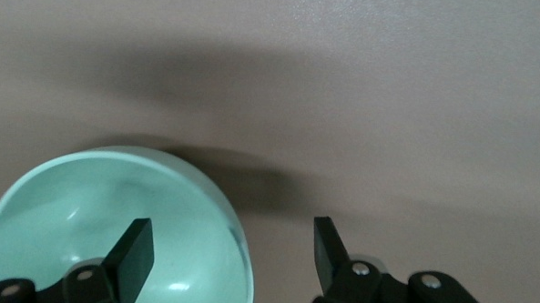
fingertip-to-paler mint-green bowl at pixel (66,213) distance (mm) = 107
